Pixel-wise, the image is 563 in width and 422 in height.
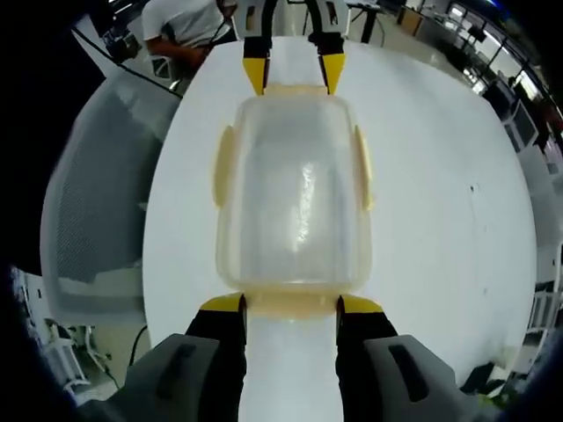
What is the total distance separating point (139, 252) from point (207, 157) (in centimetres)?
27.6

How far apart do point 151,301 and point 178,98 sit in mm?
391

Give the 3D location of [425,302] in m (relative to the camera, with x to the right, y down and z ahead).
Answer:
(0.194, 0.127, 0.190)

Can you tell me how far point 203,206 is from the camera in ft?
0.761

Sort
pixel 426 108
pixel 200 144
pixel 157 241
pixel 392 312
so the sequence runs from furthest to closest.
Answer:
pixel 426 108 → pixel 200 144 → pixel 157 241 → pixel 392 312

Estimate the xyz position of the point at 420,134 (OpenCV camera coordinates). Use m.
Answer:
(0.241, -0.145, 0.259)

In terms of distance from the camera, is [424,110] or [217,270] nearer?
[217,270]

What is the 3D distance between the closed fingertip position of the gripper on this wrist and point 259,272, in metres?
0.066

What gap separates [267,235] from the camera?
187 millimetres

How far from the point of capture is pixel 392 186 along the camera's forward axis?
0.764 feet

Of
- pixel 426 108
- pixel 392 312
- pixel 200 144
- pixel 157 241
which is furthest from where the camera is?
pixel 426 108

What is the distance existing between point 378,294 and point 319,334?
88 millimetres

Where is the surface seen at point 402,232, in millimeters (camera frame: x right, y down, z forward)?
(152, 26, 217)

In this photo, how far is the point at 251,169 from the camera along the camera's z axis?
19.8 cm

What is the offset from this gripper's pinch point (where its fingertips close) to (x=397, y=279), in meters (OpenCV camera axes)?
(0.129, 0.030, 0.074)

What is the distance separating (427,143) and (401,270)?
23.4cm

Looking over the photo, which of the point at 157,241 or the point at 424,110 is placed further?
the point at 424,110

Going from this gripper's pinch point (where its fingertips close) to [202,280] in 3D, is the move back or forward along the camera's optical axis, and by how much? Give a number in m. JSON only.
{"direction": "forward", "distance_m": 0.080}

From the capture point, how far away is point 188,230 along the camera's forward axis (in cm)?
22.4

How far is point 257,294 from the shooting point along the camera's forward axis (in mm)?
112

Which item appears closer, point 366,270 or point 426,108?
point 366,270

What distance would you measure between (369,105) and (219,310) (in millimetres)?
360

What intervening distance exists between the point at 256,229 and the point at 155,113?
33.3cm

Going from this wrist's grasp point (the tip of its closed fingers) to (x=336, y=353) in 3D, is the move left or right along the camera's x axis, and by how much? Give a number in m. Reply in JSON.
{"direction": "right", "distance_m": 0.048}

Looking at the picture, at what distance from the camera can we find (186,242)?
8.68 inches

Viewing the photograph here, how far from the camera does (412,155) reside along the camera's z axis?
0.247 metres

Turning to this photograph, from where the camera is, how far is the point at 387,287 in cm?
20.0
